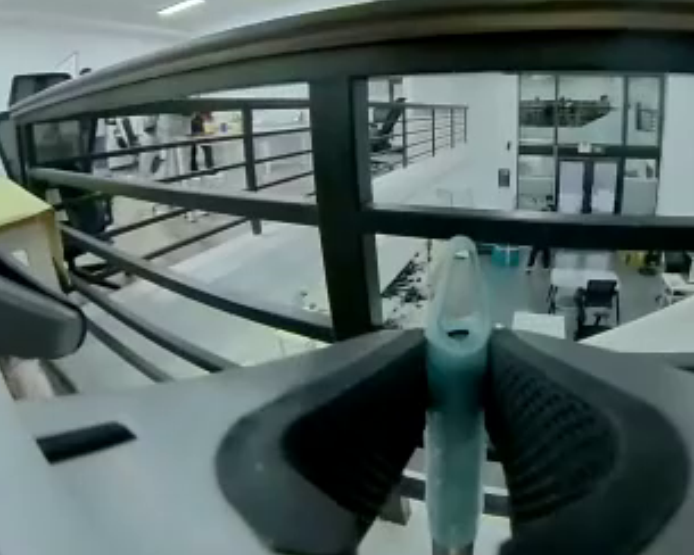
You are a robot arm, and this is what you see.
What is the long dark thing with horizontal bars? A railing.
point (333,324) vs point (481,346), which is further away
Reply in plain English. Farther: point (333,324)
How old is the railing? Can't tell from the photo.
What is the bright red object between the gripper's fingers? It's teal, not red.
